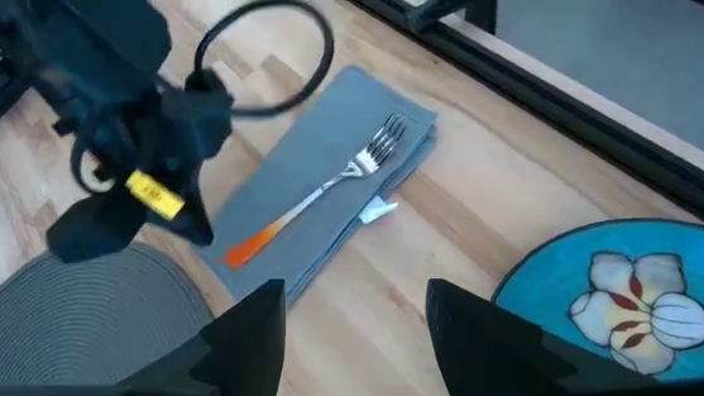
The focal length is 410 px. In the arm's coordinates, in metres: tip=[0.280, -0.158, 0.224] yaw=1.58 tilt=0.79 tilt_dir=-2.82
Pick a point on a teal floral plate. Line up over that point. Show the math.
Teal floral plate: at (627, 294)
Where the gripper would land: (424, 361)
Offset right in the image ≈ 0.139 m
Offset up in the image ≈ 0.039 m
Image right, in the arm's axes = (cos(yaw), sin(yaw)) = (cos(1.58), sin(1.58)) = (-0.009, 1.000)
Image up, in the arm's axes = (-sin(yaw), cos(yaw)) = (-1.000, -0.009)
Move = offset right * image right + offset up * image up = 0.139 * (-0.009, 1.000) + 0.039 * (-1.000, -0.009) = (-0.040, 0.139) m
Goal = tip + move = (0.280, -0.158) + (-0.040, 0.139) = (0.240, -0.019) m
Length of the move = sqrt((-0.040)^2 + 0.139^2) = 0.145 m
Already lined up (within 0.02 m)? 0.145 >= 0.02, so no
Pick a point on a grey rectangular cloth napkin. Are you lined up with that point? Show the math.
Grey rectangular cloth napkin: at (326, 190)
Where the gripper would land: (424, 361)
Offset right in the image ≈ -0.073 m
Offset up in the image ≈ 0.150 m
Image right, in the arm's axes = (cos(yaw), sin(yaw)) = (cos(1.58), sin(1.58)) = (-0.009, 1.000)
Image up, in the arm's axes = (-sin(yaw), cos(yaw)) = (-1.000, -0.009)
Move = offset right * image right + offset up * image up = -0.073 * (-0.009, 1.000) + 0.150 * (-1.000, -0.009) = (-0.149, -0.074) m
Goal = tip + move = (0.280, -0.158) + (-0.149, -0.074) = (0.131, -0.232) m
Length of the move = sqrt((-0.149)^2 + (-0.074)^2) = 0.166 m
Lined up (within 0.02 m)? 0.166 >= 0.02, so no
